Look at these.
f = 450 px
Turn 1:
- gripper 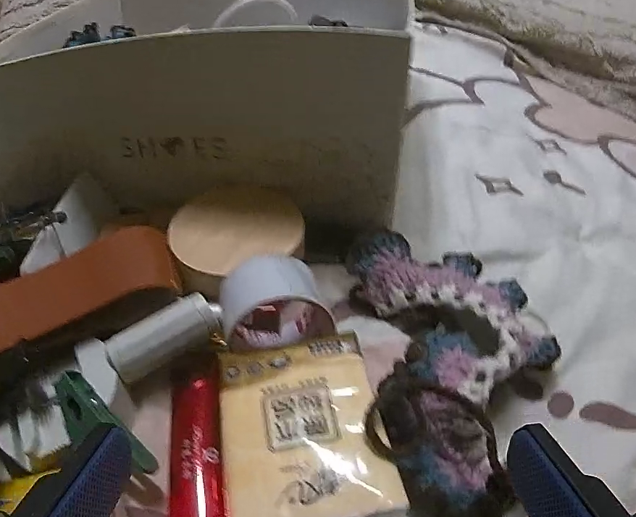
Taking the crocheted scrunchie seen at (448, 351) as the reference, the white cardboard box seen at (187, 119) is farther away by 5.8 cm.
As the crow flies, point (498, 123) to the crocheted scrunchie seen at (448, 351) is 27.7 cm.
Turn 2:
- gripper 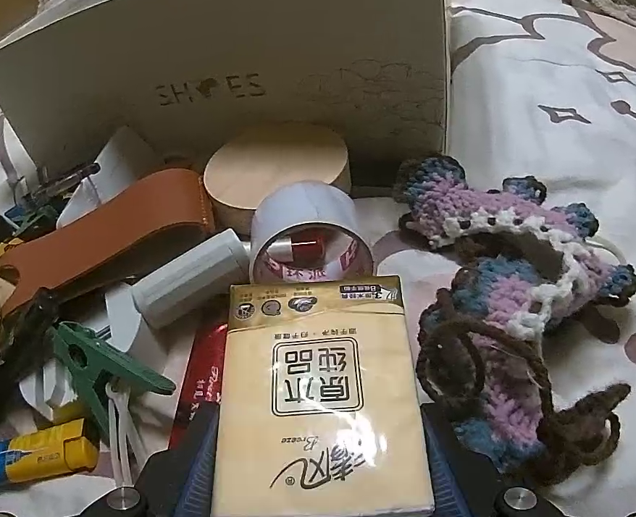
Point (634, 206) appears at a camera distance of 17.5 cm.
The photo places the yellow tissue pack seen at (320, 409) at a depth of 10.4 cm.
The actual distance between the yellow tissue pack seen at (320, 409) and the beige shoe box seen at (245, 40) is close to 16.8 cm.
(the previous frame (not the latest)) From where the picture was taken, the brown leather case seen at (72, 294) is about 17.3 cm away.
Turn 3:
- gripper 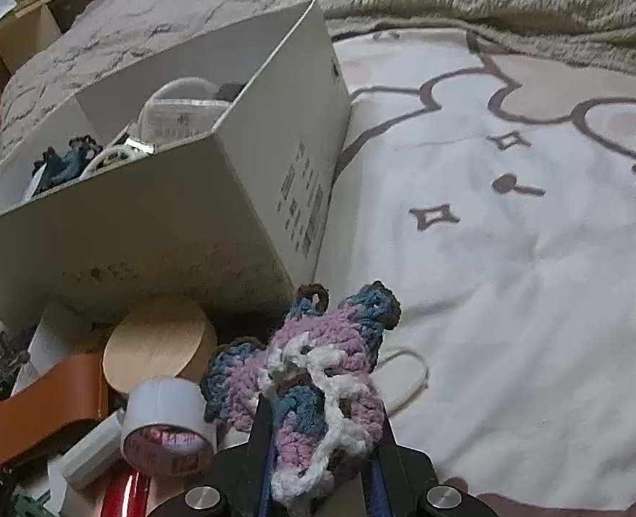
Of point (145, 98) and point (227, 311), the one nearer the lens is point (227, 311).
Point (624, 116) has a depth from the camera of 28.5 cm.
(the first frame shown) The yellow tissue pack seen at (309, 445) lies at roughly 12.9 cm from the camera.
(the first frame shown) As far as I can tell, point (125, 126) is 22.0 cm from the camera.
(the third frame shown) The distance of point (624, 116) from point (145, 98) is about 46.4 cm.
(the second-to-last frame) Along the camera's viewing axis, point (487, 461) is 8.6 cm out.
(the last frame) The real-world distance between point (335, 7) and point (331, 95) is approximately 26.1 cm.
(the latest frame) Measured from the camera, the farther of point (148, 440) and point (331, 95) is point (331, 95).
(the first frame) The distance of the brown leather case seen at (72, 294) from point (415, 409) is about 14.8 cm.
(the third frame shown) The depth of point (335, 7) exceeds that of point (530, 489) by 38.5 cm.
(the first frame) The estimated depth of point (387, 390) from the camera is 14.6 cm.
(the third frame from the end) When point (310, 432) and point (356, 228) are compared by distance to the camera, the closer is point (310, 432).
